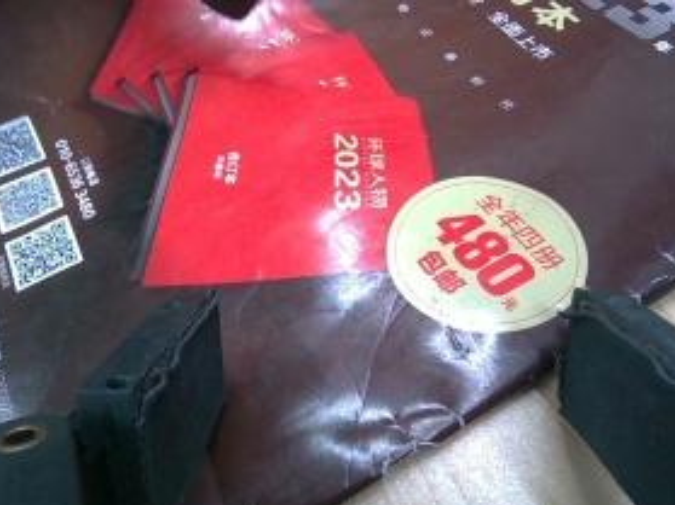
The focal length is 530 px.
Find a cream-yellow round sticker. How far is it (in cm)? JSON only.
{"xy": [485, 240], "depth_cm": 11.7}
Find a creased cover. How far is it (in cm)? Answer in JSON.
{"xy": [666, 112], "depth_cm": 13.4}
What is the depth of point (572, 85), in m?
0.141
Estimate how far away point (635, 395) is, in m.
0.071
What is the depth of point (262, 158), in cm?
13.5
